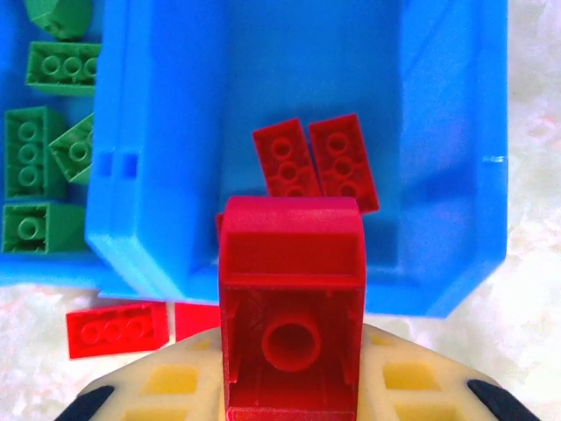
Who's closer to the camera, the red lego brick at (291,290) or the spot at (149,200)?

red lego brick at (291,290)

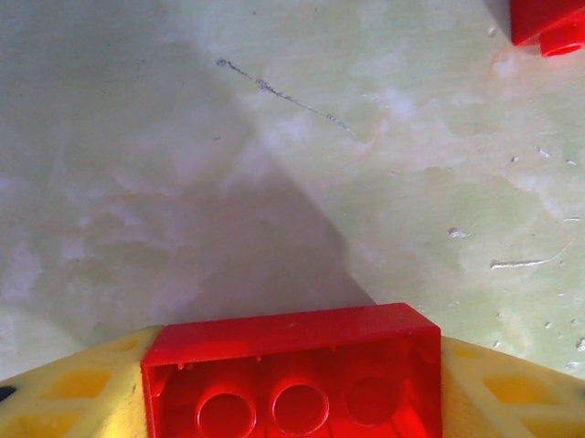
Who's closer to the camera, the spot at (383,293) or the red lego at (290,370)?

red lego at (290,370)

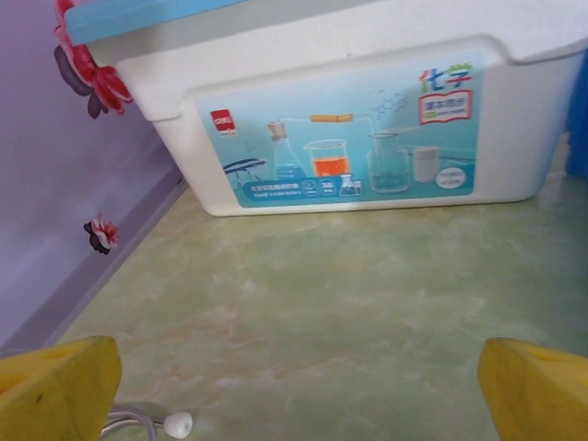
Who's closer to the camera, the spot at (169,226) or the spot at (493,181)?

spot at (493,181)

